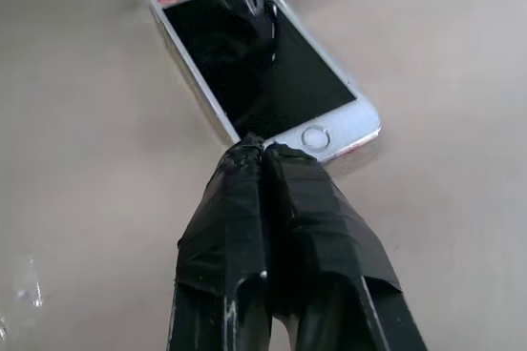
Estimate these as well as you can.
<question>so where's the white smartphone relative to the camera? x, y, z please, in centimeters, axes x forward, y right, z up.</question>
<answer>(15.6, 3.5, 1.0)</answer>
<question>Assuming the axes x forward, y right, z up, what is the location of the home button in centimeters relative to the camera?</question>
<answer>(14.8, 3.7, -0.4)</answer>
